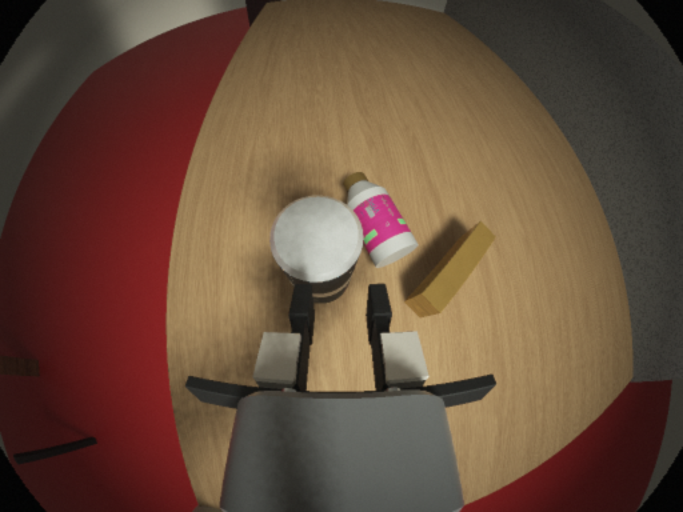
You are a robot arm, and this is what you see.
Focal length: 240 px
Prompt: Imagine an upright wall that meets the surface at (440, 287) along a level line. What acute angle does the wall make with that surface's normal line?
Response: about 1°

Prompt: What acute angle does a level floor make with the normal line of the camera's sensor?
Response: about 71°

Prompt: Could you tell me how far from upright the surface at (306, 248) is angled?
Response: about 90°

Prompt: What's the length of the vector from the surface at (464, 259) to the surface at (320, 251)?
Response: about 0.160 metres

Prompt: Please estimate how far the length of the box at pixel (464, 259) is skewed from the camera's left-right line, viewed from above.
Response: about 44°

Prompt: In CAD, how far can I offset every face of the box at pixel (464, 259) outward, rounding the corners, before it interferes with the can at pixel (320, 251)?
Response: about 0.068 metres

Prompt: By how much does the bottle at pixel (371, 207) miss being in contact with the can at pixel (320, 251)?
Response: about 0.023 metres

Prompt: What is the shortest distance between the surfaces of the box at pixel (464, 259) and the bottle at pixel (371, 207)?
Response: about 0.034 metres

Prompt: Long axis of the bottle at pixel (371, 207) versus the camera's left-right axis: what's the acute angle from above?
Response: about 65°

